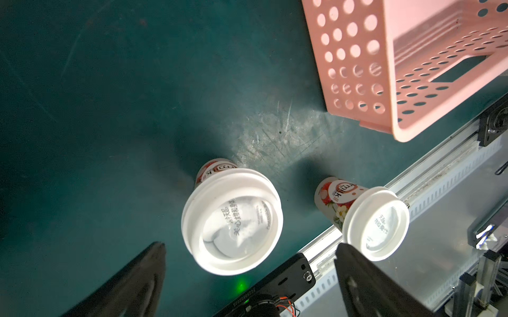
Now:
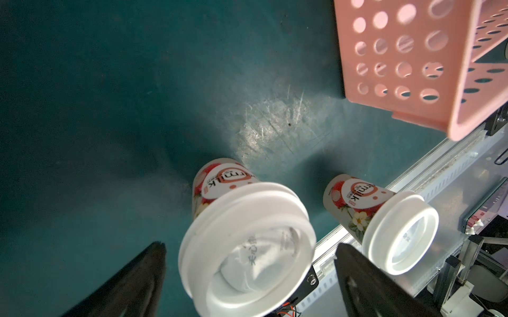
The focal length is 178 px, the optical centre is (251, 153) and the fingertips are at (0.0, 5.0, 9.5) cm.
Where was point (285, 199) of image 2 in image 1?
[257, 179]
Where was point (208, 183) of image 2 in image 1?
[206, 173]
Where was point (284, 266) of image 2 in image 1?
[261, 236]
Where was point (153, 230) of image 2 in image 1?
[160, 224]
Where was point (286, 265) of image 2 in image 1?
[262, 236]
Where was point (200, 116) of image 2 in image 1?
[208, 125]
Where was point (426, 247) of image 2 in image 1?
[401, 239]
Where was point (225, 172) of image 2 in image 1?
[220, 165]
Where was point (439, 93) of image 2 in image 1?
[384, 106]
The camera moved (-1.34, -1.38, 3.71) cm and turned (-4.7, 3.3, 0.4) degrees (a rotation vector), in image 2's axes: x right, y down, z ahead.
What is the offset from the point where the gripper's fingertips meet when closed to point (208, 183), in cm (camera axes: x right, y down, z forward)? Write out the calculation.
Match in image 1: (206, 173)
Lens distortion: small
Without the rotation = (206, 173) rotated by (4.7, -3.3, -0.4) degrees = (195, 159)
Disparity in y = 159 - 183 = -24 px
Pixels from centre = 159 - 153 = 6 px
Depth = (focal length × move down - pixels from centre × move ahead) / disparity = (178 × (-1.38) - 6 × 3.71) / (-24) = (-245.64 - 22.26) / (-24) = -267.9 / (-24) = 11.2 cm
Right of the camera = (x - centre x) × depth / focal length = (208 - 251) × 11.2 / 178 = -2.7 cm
Down from the camera = (y - centre y) × depth / focal length = (183 - 153) × 11.2 / 178 = 1.9 cm
From the fingertips = (right, down, depth) - fingertips = (-2.7, 1.9, 11.2) - (0.0, 5.0, 9.5) = (-2.7, -3.1, 1.7) cm
Would closing now pinch that exact spot? no
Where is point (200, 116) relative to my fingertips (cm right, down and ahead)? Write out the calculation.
Match in image 1: (208, 125)
Lens distortion: small
Without the rotation = (208, 125) rotated by (4.7, -3.3, -0.4) degrees = (196, 110)
Disparity in y = 110 - 116 = -6 px, too small to triangulate
Depth by eye ≈ 12.5 cm
Right of the camera ≈ -3.6 cm
Down from the camera ≈ -2.4 cm
From the fingertips = (right, down, depth) - fingertips = (-3.6, -2.4, 12.5) - (0.0, 5.0, 9.5) = (-3.6, -7.4, 3.0) cm
Would closing now pinch that exact spot? no
